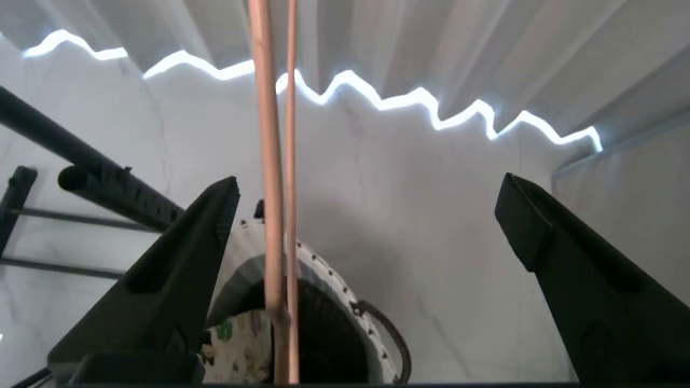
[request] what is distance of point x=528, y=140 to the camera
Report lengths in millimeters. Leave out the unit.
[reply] 1178
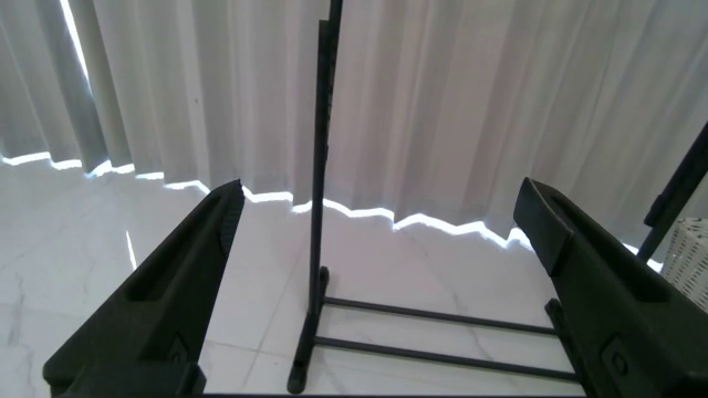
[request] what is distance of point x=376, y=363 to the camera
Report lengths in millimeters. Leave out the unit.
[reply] 886
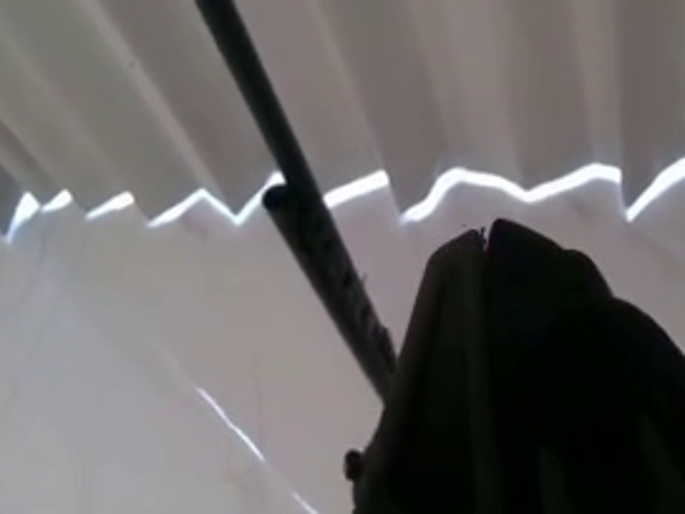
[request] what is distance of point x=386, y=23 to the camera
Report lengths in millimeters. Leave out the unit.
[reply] 1268
